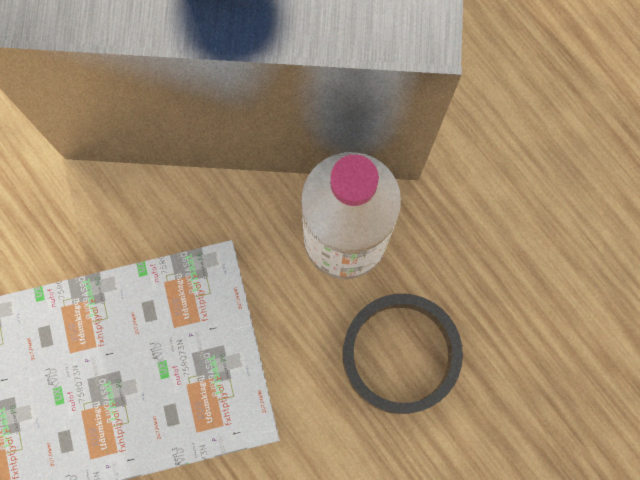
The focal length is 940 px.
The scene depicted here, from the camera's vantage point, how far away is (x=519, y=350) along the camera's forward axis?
74.4 cm

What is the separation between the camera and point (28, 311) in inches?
28.90

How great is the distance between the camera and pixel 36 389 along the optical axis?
2.368 feet

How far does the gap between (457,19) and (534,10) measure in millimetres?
280

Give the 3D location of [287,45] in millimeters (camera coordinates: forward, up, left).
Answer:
(548, 114, 19)

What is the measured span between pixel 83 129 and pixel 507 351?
37.0 centimetres

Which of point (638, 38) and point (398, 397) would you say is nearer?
point (398, 397)

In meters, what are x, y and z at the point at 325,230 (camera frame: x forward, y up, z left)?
(0.623, 0.006, -0.004)

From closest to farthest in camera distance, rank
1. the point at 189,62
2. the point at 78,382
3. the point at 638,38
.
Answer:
the point at 189,62 < the point at 78,382 < the point at 638,38

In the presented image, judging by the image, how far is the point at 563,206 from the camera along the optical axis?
0.77 m

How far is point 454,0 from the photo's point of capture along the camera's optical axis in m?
0.55

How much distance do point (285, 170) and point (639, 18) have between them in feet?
1.09

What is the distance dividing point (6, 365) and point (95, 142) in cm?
18.6

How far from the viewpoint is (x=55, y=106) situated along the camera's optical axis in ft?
2.11

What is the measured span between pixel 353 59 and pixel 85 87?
0.18 meters

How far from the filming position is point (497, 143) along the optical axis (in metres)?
0.78

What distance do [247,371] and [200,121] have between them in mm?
199

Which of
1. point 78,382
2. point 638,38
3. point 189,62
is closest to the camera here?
point 189,62

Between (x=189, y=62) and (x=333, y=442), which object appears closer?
(x=189, y=62)

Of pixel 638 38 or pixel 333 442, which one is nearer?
pixel 333 442

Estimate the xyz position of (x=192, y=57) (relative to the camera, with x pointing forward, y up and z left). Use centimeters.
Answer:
(54.6, 10.6, 7.4)

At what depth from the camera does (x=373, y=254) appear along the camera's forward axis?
0.68 metres

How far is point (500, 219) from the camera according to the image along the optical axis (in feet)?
2.51
